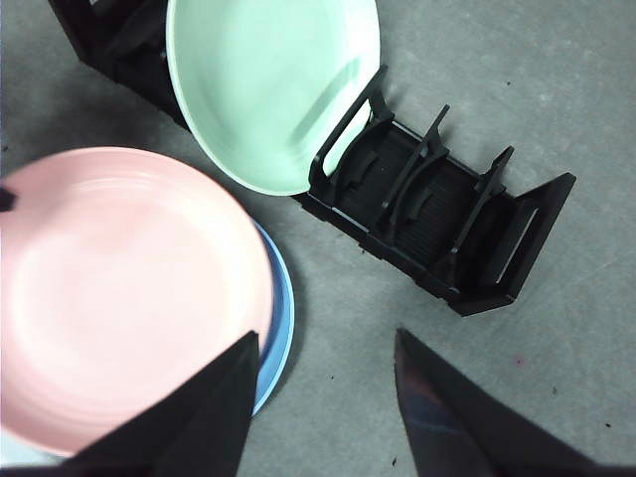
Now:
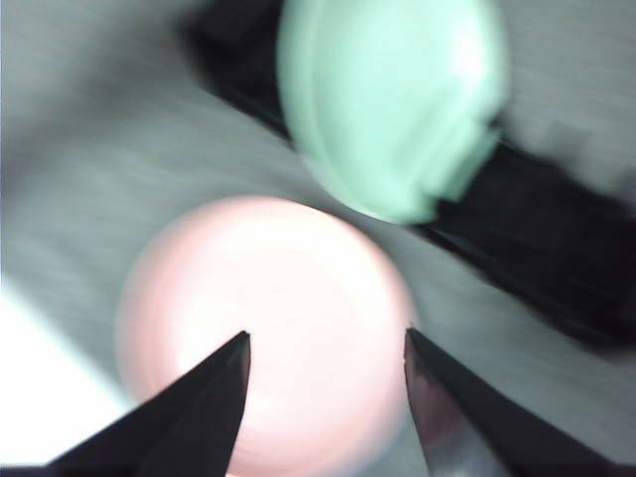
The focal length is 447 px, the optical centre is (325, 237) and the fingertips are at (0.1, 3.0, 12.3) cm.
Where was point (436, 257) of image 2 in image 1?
[318, 230]
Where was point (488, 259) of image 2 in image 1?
[360, 228]
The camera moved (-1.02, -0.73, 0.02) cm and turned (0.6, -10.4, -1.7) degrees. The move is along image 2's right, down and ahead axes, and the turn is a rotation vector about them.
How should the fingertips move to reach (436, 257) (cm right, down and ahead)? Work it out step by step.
Same point in image 1: (318, 230)
Lens distortion: too large to triangulate
Estimated depth ≈ 37.3 cm
Right of the camera = (x − centre x) × depth / focal length = (436 − 325) × 37.3 / 447 = 9.3 cm
Down from the camera = (y − centre y) × depth / focal length = (257 − 237) × 37.3 / 447 = 1.7 cm
Offset = (right, down, depth) − fingertips = (9.3, 1.7, 37.3) − (0.1, 3.0, 12.3) = (9.2, -1.3, 25.0) cm
Would the fingertips close on that exact spot? no
